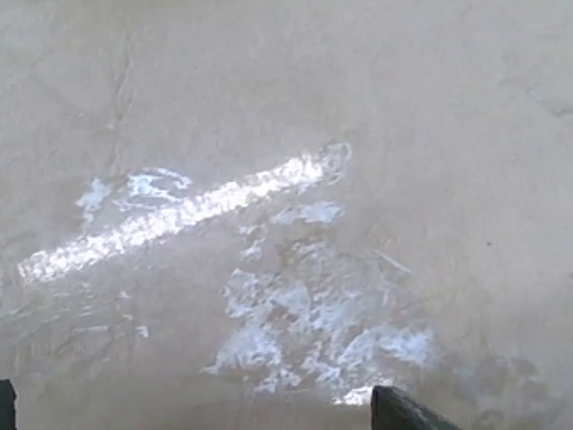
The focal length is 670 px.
1. Where along the depth axis is pixel (373,367), counting from the camera, in cm?
28.6 cm
2. What's the camera depth reading for pixel (29,238), in cm?
24.2 cm
3. How far off is pixel (286,386) from whoever took this picture, in cm?
27.0 cm
4. Which is closer to where the photo was taken from, pixel (458,221) or pixel (63,289)?
pixel (63,289)
5. What depth does the camera see pixel (16,116) at, in cm?
24.7 cm
6. Distance of pixel (216,403) from the lens, in cm?
25.8 cm
7. Checking: how far is pixel (29,238) from pixel (373,367), in cm?
15.2 cm
